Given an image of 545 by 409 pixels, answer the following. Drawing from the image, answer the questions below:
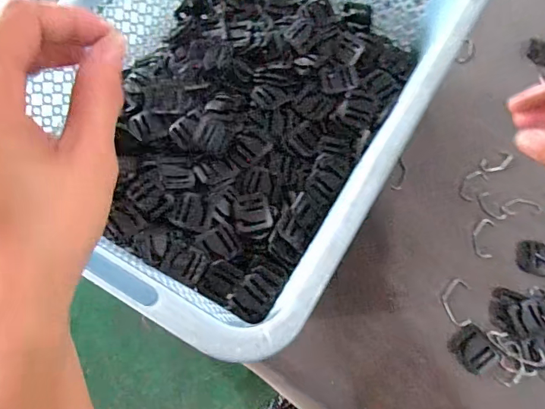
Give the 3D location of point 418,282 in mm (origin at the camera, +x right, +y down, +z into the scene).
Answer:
(129, 69, 380)

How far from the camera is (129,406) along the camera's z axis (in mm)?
885

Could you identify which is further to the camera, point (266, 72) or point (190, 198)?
point (266, 72)

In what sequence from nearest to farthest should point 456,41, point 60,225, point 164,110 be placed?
point 60,225 < point 456,41 < point 164,110

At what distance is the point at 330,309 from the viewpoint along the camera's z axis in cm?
37.3

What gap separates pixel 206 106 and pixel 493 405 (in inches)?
13.92

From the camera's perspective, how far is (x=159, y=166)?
1.225 feet

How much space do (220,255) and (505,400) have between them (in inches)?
10.16

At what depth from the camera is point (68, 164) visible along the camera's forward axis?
0.161 m

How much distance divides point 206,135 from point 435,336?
0.265m

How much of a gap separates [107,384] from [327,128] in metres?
0.763

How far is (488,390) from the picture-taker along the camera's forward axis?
0.342 meters

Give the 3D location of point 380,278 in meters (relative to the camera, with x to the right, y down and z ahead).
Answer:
(0.097, 0.066, 0.382)

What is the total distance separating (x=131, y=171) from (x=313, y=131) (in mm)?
165

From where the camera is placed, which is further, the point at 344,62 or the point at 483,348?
the point at 344,62

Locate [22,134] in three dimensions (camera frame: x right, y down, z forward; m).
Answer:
(-0.088, -0.024, 0.151)

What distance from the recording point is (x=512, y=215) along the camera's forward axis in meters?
0.406

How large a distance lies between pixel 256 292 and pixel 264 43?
0.250 meters

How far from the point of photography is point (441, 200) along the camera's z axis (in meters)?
0.413

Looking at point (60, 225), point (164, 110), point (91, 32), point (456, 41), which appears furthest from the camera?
point (164, 110)

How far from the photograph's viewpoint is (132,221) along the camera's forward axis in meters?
0.361

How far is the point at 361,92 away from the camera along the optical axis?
1.331 ft

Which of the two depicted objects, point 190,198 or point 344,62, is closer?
point 190,198
